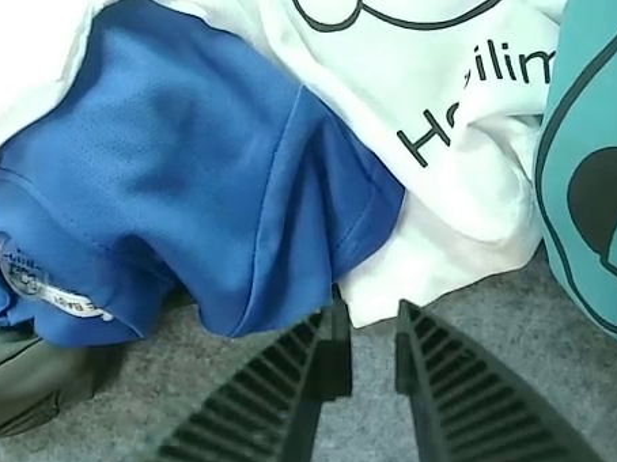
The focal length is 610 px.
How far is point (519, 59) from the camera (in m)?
0.229
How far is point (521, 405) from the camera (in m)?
0.096
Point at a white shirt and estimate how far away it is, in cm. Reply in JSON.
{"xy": [411, 6], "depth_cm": 23.3}
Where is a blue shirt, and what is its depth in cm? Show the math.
Position in the image: (188, 166)
Opposite edges: (83, 344), (283, 71)
Size in pixels = √((283 − 83)² + (344 − 71)²) = 338 px
Physical size ≈ 12.1 cm
Distance = focal length × physical size / size in pixels = 610 × 12.1 / 338 = 21.8 cm
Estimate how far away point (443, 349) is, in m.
0.113
